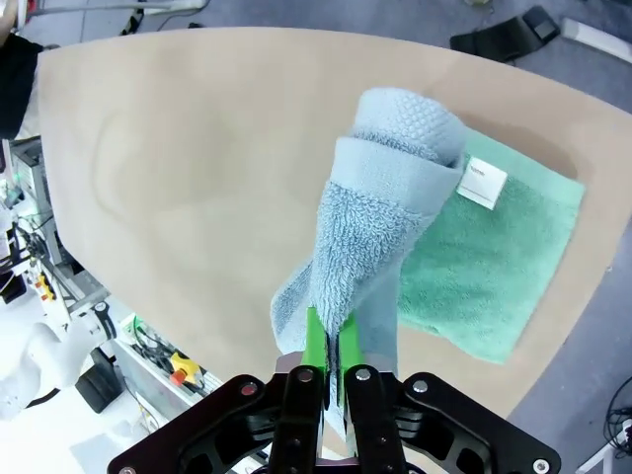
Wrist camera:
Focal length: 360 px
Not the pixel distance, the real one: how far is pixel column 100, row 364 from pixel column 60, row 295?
1.53 meters.
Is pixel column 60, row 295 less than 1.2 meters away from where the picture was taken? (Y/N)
N.
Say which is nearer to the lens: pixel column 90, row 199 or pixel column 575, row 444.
Pixel column 90, row 199.
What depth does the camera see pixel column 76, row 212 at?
0.76 meters.
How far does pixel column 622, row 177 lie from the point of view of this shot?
0.20 meters.
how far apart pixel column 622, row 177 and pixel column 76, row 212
1.02 meters.
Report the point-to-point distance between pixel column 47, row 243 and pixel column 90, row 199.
1.41 meters.
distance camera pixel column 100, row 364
2.93 meters.
